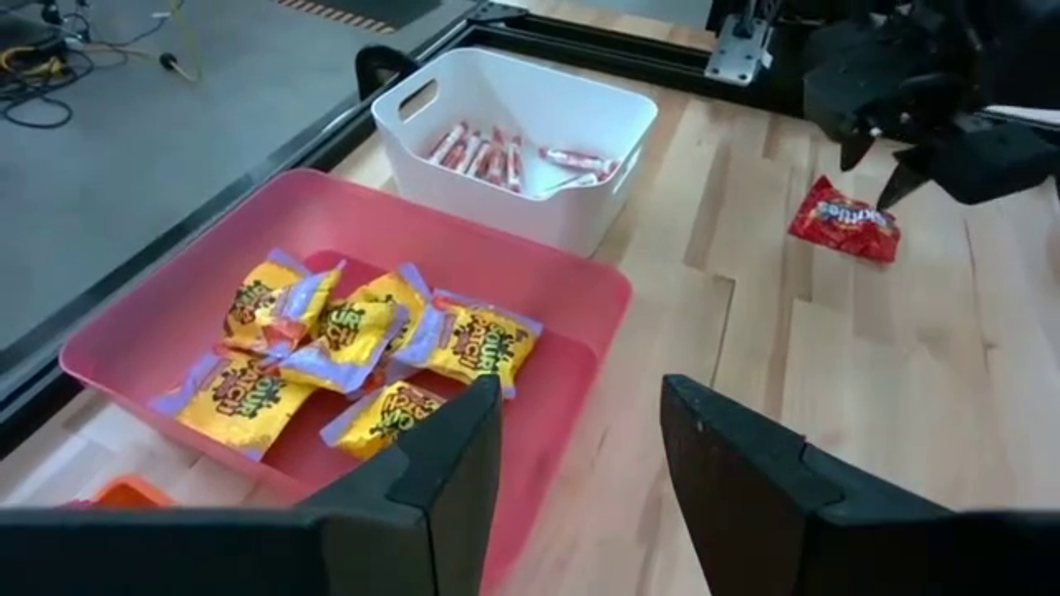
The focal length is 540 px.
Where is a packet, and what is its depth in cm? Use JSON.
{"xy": [399, 404], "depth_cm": 29.1}
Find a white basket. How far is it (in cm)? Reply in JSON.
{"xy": [575, 115], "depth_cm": 46.3}
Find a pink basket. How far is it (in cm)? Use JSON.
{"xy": [315, 216], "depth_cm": 39.1}
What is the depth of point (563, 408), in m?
0.333
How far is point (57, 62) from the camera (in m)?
2.294
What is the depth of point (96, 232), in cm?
166.6
